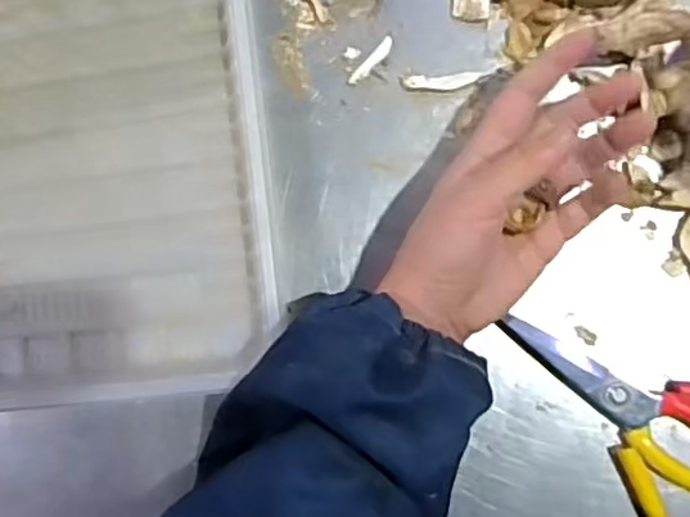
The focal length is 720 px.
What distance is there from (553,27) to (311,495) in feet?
0.913

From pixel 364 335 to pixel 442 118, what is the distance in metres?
0.143

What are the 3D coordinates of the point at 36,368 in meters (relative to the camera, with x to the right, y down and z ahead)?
(-0.186, 0.067, 0.408)

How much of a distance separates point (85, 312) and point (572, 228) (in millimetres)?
275

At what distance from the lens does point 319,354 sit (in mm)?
346

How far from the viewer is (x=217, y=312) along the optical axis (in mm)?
412

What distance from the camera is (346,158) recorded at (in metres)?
0.419

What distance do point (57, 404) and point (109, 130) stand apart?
17.0cm

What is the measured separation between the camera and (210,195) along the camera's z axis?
417mm

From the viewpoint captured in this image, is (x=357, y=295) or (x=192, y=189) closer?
(x=357, y=295)

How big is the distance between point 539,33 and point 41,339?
0.331 m

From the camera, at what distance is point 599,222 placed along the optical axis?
0.419 m

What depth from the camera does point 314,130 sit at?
42.0cm

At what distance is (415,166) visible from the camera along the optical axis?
1.365 ft

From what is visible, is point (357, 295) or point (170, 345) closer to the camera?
point (357, 295)

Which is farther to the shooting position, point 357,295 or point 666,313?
point 666,313

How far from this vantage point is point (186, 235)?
41.7 cm

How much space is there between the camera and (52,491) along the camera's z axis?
1.361 feet

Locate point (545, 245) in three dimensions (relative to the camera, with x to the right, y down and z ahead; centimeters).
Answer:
(9.8, -0.6, 39.1)

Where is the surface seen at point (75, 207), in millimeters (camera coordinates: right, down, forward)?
(-166, -31, 420)

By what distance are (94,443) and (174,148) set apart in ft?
0.603
